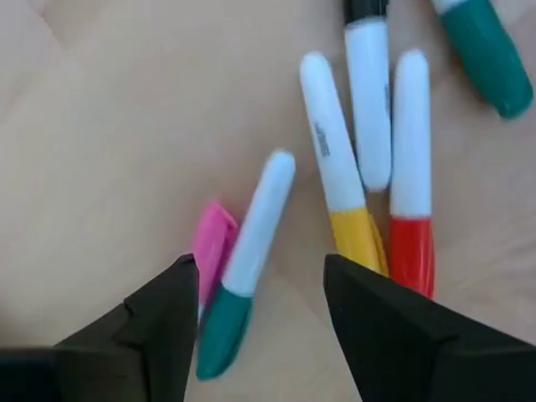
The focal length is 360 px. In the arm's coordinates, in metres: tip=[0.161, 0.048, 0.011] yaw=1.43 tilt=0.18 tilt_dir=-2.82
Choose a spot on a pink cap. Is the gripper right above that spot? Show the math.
Pink cap: pixel (216, 230)
Going straight down, the gripper lands at: (258, 249)
Gap right in the picture ≈ -0.016 m
Gap up in the picture ≈ 0.006 m
Picture right, in the arm's axes = (cos(yaw), sin(yaw)) = (cos(1.43), sin(1.43)) = (0.140, 0.990)
Picture up, in the arm's axes = (-sin(yaw), cos(yaw)) = (-0.990, 0.140)
Move = gap right · picture right + gap up · picture up = -0.016 · (0.140, 0.990) + 0.006 · (-0.990, 0.140) = (-0.008, -0.015) m
Target = tip + move = (0.161, 0.048) + (-0.008, -0.015) = (0.153, 0.033) m
Distance to move = √((-0.008)² + (-0.015)²) = 0.017 m
Lined up (within 0.02 m)? 0.017 < 0.02, so yes
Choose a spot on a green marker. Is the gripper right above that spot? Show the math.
Green marker: pixel (481, 40)
Going straight down, the gripper lands at: (258, 249)
Gap right in the picture ≈ 0.067 m
Gap up in the picture ≈ 0.067 m
Picture right, in the arm's axes = (cos(yaw), sin(yaw)) = (cos(1.43), sin(1.43)) = (0.140, 0.990)
Picture up, in the arm's axes = (-sin(yaw), cos(yaw)) = (-0.990, 0.140)
Move = gap right · picture right + gap up · picture up = 0.067 · (0.140, 0.990) + 0.067 · (-0.990, 0.140) = (-0.057, 0.076) m
Target = tip + move = (0.161, 0.048) + (-0.057, 0.076) = (0.104, 0.124) m
Distance to move = √((-0.057)² + 0.076²) = 0.095 m
Lined up (within 0.02 m)? 0.095 ≥ 0.02, so no
